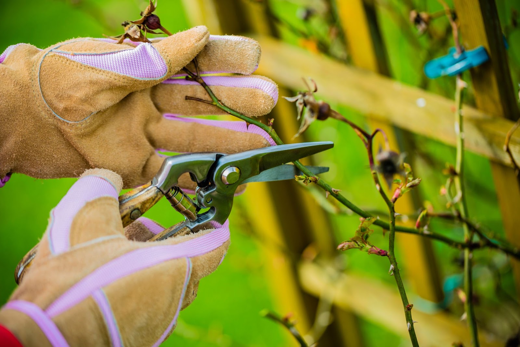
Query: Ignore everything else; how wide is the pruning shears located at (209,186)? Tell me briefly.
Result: 1.8 inches or so.
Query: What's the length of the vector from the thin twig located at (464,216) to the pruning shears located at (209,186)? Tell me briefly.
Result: approx 7.3 inches
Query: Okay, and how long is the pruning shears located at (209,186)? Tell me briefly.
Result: It's about 8.2 inches long.
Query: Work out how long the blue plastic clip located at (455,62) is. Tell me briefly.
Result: My estimate is 1.8 inches.
